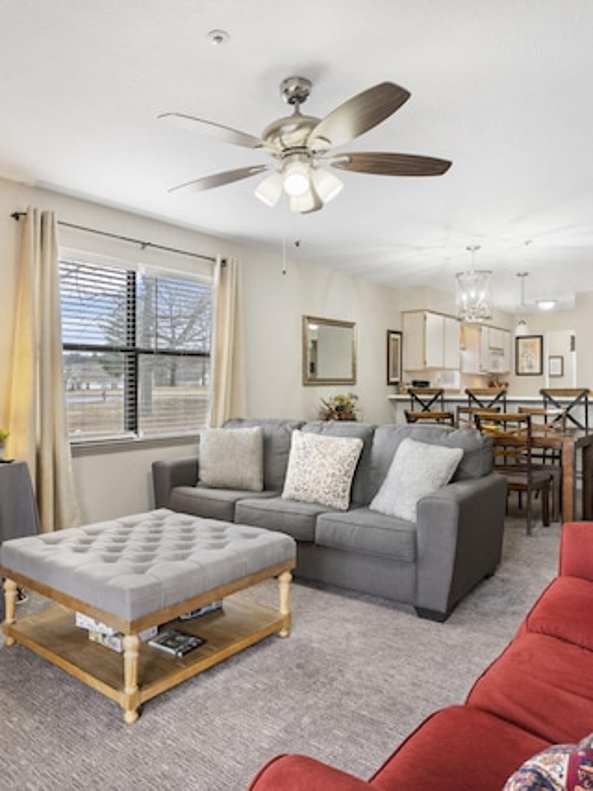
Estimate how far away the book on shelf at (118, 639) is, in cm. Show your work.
Edges: (88, 638), (157, 635)
Actual span ≈ 28.2 cm
Span in pixels = sqrt((157 - 88)^2 + (638 - 635)^2) = 69 px
Focal length ≈ 560 px
Distance = focal length * actual span / span in pixels = 560 * 28.2 / 69 = 228.9 cm
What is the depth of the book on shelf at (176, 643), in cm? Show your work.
Edges: (148, 644), (204, 641)
Actual span ≈ 22.9 cm
Span in pixels = sqrt((204 - 148)^2 + (644 - 641)^2) = 56 px
Distance = focal length * actual span / span in pixels = 560 * 22.9 / 56 = 229.0 cm
